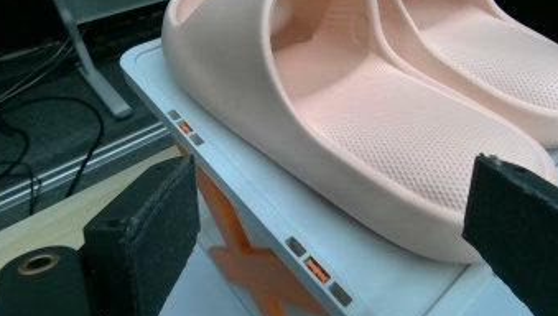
**Is the surface at (x=532, y=259) in front of the surface at (x=101, y=66), as seen from the camera? Reply YES or NO.**
YES

**What's the depth to the surface at (x=344, y=173)? (Unit: cm)**
Around 14.7 cm.

**Compute the depth of the surface at (x=55, y=2) in camera coordinates. (Unit: cm)**
It's 142.7 cm away.

**How much distance lies between the surface at (x=101, y=66) and the surface at (x=267, y=73), point to point? (Unit: cm)**
185.9 cm

